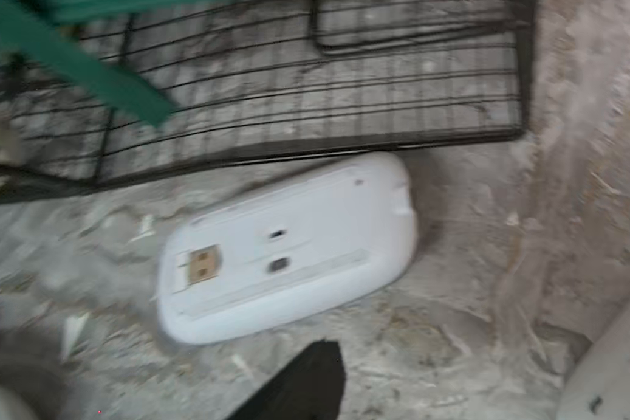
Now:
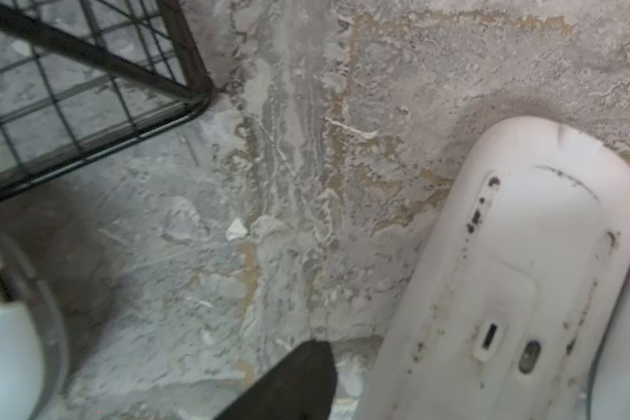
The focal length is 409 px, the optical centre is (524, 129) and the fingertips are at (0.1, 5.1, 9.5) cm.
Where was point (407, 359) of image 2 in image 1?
[629, 353]
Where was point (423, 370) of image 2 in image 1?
out of view
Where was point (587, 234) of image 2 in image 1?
out of view
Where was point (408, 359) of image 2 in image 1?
out of view
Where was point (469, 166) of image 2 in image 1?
out of view
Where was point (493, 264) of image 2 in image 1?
out of view
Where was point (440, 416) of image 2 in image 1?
out of view
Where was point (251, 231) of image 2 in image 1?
[521, 224]
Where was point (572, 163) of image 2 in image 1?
out of view
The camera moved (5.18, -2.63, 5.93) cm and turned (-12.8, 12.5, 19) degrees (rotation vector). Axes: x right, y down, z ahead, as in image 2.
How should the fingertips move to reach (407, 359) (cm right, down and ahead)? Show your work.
In image 1: (629, 353)
Lens distortion: small
Corrected for the turn = (629, 353) rotated by (12.8, -12.5, -19) degrees = (579, 214)
Shift in x = 579 − 407 = 172 px
Pixels from centre = 579 − 524 = 55 px
Depth = (focal length × move right − pixels from centre × move ahead) / shift = (409 × 5.18 − 55 × 5.93) / 172 = (2118.62 − 326.15) / 172 = 1792.47 / 172 = 10.4 cm
Right of the camera ≈ -3.0 cm
Down from the camera ≈ 5.5 cm
From the fingertips = (right, down, depth) − fingertips = (-3.0, 5.5, 10.4) − (0.1, 5.1, 9.5) = (-3.1, 0.4, 0.9) cm
Is that point where the fingertips would close? maybe
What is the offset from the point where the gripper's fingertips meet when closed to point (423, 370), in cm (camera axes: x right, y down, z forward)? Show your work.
In image 1: out of view, so can't triangulate
Depth ≈ 10.8 cm
Right of the camera ≈ -2.7 cm
Down from the camera ≈ 5.9 cm
From the fingertips = (right, down, depth) − fingertips = (-2.7, 5.9, 10.8) − (0.1, 5.1, 9.5) = (-2.8, 0.8, 1.3) cm
Is that point where the fingertips would close? maybe
